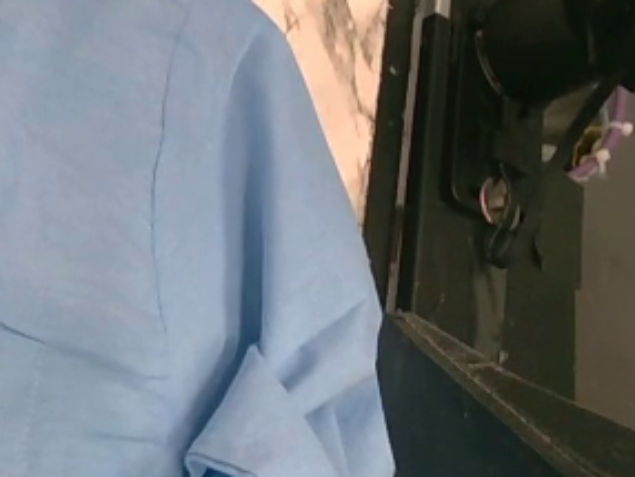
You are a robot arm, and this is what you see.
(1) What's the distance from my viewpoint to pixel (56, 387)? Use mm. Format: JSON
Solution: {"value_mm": 286}
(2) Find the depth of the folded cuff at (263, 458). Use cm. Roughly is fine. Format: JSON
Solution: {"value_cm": 29}
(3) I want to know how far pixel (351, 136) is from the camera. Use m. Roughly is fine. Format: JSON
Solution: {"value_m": 0.43}
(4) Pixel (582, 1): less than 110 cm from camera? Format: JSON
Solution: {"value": true}
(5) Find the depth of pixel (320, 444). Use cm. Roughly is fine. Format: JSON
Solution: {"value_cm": 32}
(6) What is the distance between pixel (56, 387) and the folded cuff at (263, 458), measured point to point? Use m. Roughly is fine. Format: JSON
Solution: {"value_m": 0.07}
